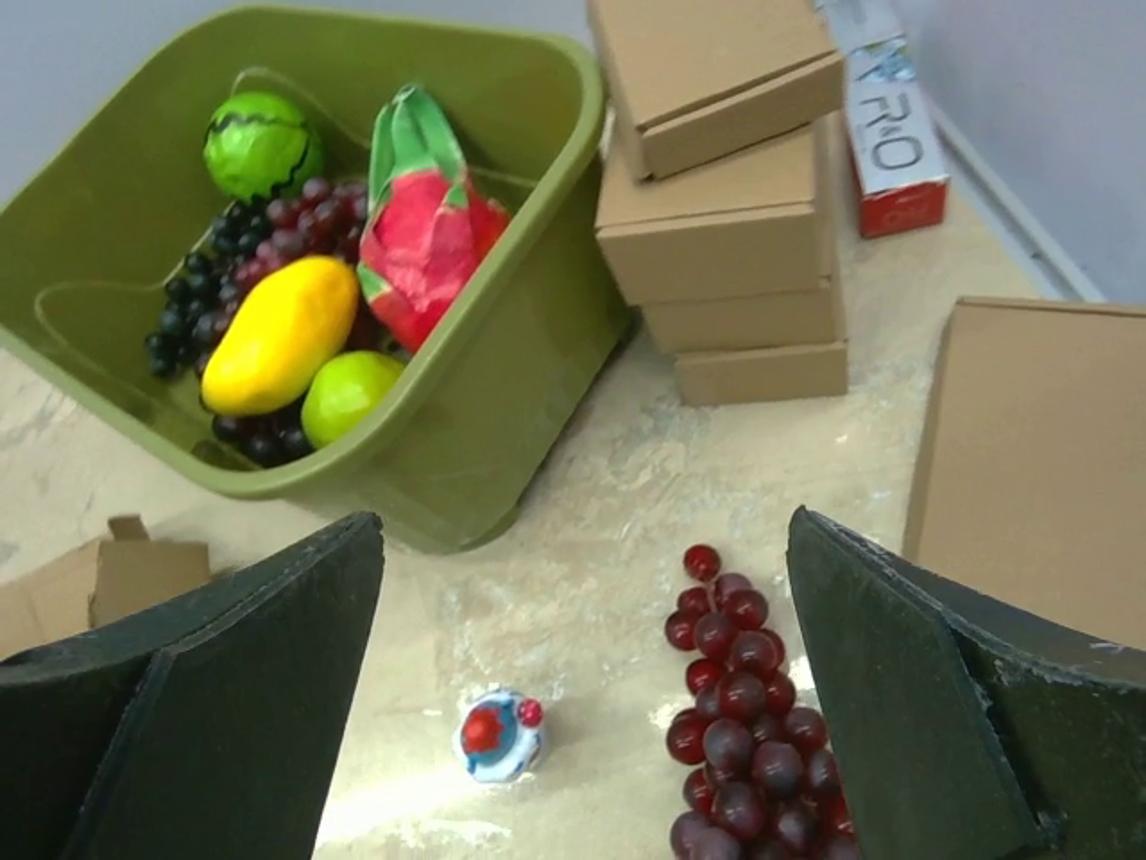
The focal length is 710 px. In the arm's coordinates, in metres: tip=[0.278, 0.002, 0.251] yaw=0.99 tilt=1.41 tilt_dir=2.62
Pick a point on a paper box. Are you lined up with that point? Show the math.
Paper box: at (718, 232)
Where the gripper would land if it went straight down: (718, 686)
Offset right in the image: about 0.031 m
Offset up in the image: about 0.161 m
Image right, in the arm's axes = (cos(yaw), sin(yaw)) = (cos(0.99), sin(0.99)) = (0.549, 0.836)
Image up, in the arm's axes = (-sin(yaw), cos(yaw)) = (-0.836, 0.549)
Move = offset right * image right + offset up * image up = 0.031 * (0.549, 0.836) + 0.161 * (-0.836, 0.549) = (-0.118, 0.114) m
Goal = tip + move = (0.278, 0.002) + (-0.118, 0.114) = (0.160, 0.116) m
Length of the move = sqrt((-0.118)^2 + 0.114^2) = 0.164 m
Lined up (within 0.02 m)? 0.164 >= 0.02, so no
